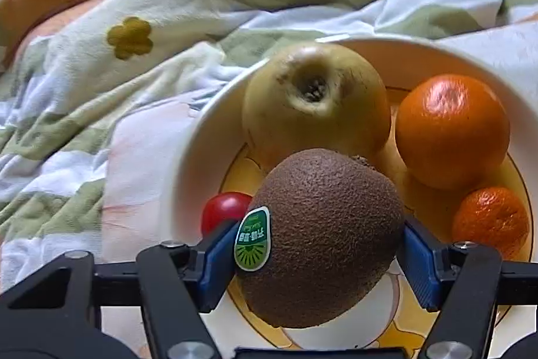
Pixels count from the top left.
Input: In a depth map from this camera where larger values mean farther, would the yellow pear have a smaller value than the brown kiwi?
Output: No
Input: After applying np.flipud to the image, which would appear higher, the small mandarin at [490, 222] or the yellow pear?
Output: The small mandarin
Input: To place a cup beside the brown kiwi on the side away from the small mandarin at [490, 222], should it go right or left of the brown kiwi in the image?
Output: Left
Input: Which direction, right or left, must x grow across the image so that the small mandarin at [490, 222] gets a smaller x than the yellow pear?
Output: Left
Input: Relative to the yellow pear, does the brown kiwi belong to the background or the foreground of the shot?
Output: The foreground
